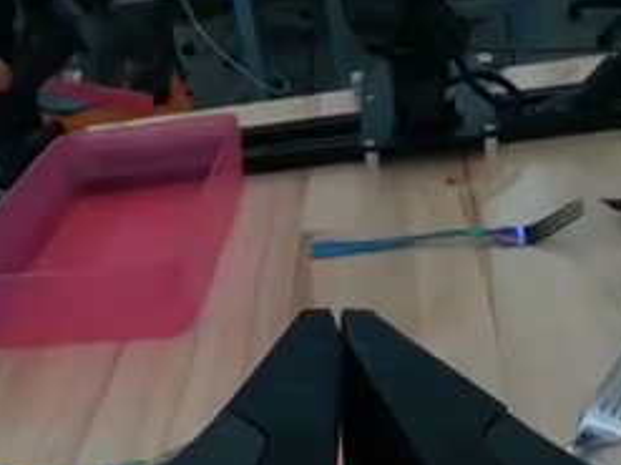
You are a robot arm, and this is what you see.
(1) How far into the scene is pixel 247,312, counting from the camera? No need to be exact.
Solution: Roughly 0.59 m from the viewpoint.
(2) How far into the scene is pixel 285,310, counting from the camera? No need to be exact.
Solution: Roughly 0.58 m from the viewpoint.
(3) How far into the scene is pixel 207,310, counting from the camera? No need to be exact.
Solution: Roughly 0.60 m from the viewpoint.
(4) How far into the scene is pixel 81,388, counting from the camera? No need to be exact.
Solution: Roughly 0.55 m from the viewpoint.
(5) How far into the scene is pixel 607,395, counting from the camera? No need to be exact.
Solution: Roughly 0.46 m from the viewpoint.
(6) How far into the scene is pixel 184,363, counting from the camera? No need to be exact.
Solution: Roughly 0.55 m from the viewpoint.
